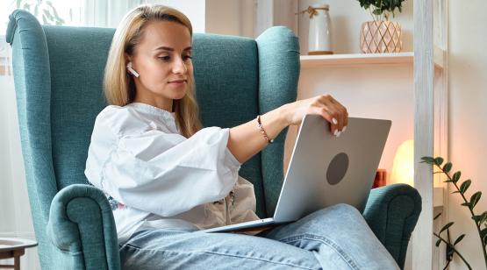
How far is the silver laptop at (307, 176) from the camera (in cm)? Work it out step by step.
Opposite edges: (206, 231), (390, 121)
Physical size ≈ 43.7 cm
Size in the image = √((390 - 206)² + (231 - 121)²) = 214 px
Focal length ≈ 790 px
Distance from the camera = focal length · physical size / size in the image = 790 · 43.7 / 214 = 161.3 cm
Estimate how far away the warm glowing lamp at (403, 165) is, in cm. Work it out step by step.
Opposite edges: (411, 139), (411, 185)
Physical size ≈ 16.2 cm
Size in the image = 185 - 139 = 46 px
Distance from the camera = focal length · physical size / size in the image = 790 · 16.2 / 46 = 278.2 cm
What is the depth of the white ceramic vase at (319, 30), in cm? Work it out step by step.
Opposite edges: (318, 5), (320, 54)
Physical size ≈ 18.5 cm
Size in the image = √((320 - 318)² + (54 - 5)²) = 49 px
Distance from the camera = focal length · physical size / size in the image = 790 · 18.5 / 49 = 298.3 cm
